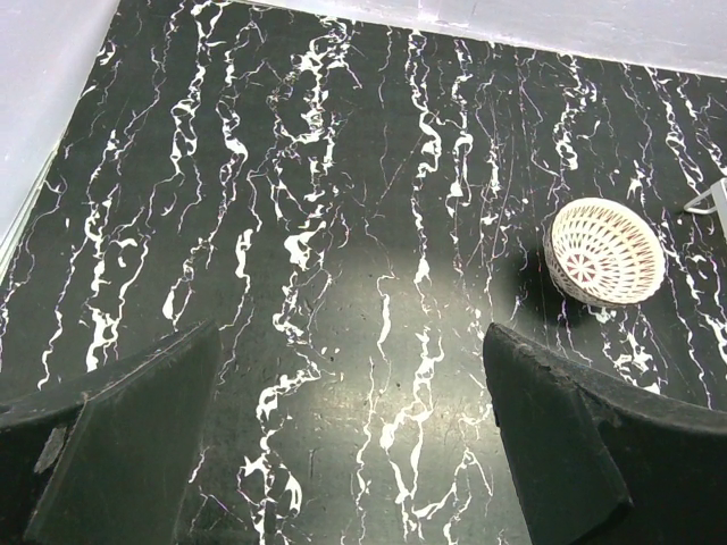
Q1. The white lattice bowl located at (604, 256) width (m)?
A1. It's about 0.110 metres across.

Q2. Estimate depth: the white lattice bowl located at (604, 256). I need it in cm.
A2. I'd say 45.5 centimetres.

